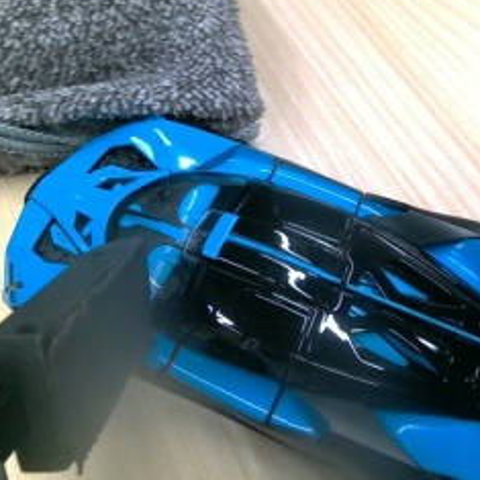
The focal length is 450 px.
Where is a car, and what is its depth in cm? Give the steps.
Position in the image: (333, 293)
Edges: (293, 441), (361, 193)
Apparent size = √((361 - 293)² + (441 - 193)²) = 257 px
Actual size ≈ 6.1 cm
Depth = focal length · actual size / apparent size = 450 · 6.1 / 257 = 10.7 cm
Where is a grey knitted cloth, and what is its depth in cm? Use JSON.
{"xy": [84, 60], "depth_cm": 12.9}
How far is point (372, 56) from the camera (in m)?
0.18
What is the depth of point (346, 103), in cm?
16.4
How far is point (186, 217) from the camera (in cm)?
11.1
